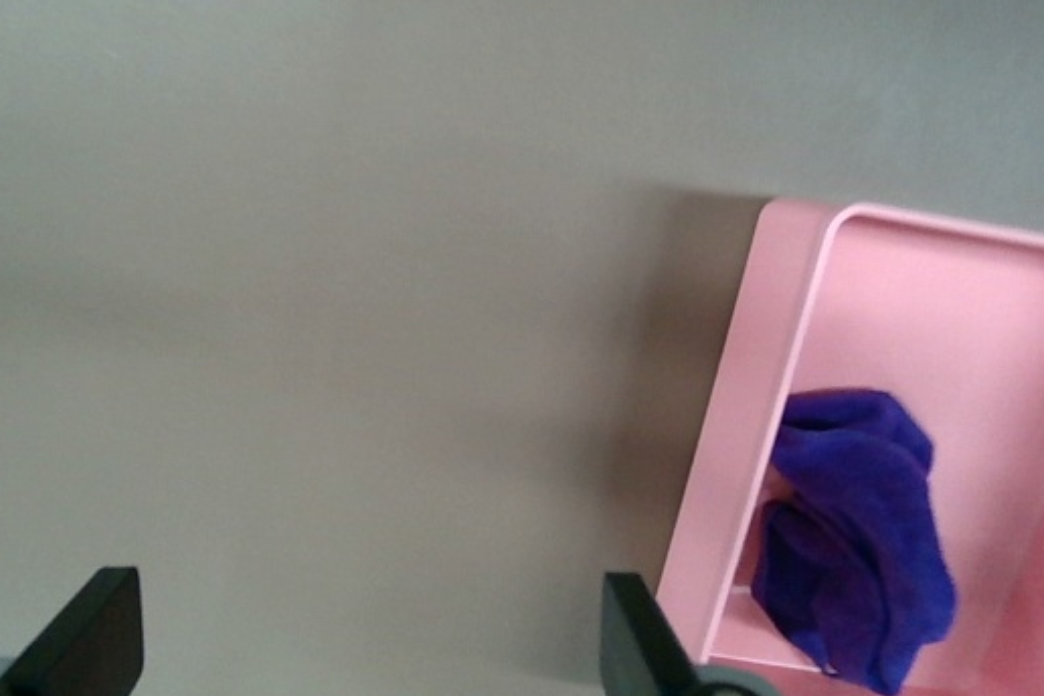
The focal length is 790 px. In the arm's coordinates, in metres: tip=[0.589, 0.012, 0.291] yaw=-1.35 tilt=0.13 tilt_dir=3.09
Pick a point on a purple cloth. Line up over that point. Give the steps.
Purple cloth: at (864, 525)
Spot straight below the gripper: (426, 281)
Offset right in the picture ≈ 0.239 m
Offset up in the picture ≈ -0.124 m
Picture right, in the arm's axes = (cos(yaw), sin(yaw)) = (cos(-1.35), sin(-1.35)) = (0.219, -0.976)
Picture up, in the arm's axes = (-sin(yaw), cos(yaw)) = (0.976, 0.219)
Move = offset right × picture right + offset up × picture up = 0.239 × (0.219, -0.976) + (-0.124) × (0.976, 0.219) = (-0.069, -0.260) m
Target = tip + move = (0.589, 0.012) + (-0.069, -0.260) = (0.520, -0.248) m
Distance to move = √((-0.069)² + (-0.260)²) = 0.269 m
Lined up before moving (within 0.02 m)? 0.269 ≥ 0.02, so no
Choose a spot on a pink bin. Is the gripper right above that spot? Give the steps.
Pink bin: at (751, 425)
Spot straight below the gripper: (426, 281)
Offset right in the picture ≈ 0.168 m
Offset up in the picture ≈ -0.061 m
Picture right, in the arm's axes = (cos(yaw), sin(yaw)) = (cos(-1.35), sin(-1.35)) = (0.219, -0.976)
Picture up, in the arm's axes = (-sin(yaw), cos(yaw)) = (0.976, 0.219)
Move = offset right × picture right + offset up × picture up = 0.168 × (0.219, -0.976) + (-0.061) × (0.976, 0.219) = (-0.023, -0.177) m
Target = tip + move = (0.589, 0.012) + (-0.023, -0.177) = (0.566, -0.165) m
Distance to move = √((-0.023)² + (-0.177)²) = 0.178 m
Lined up (within 0.02 m)? 0.178 ≥ 0.02, so no
